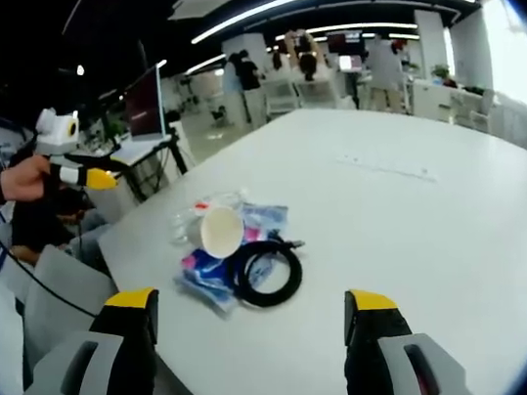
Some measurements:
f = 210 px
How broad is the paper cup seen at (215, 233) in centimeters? 7.0
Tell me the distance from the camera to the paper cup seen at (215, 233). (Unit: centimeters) 28.0
